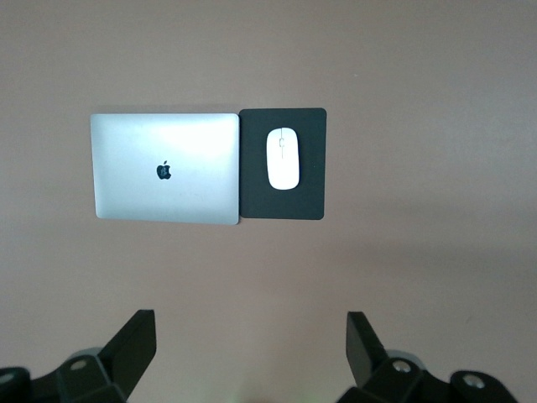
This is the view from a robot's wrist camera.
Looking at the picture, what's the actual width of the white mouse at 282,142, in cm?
Around 5.7 cm across.
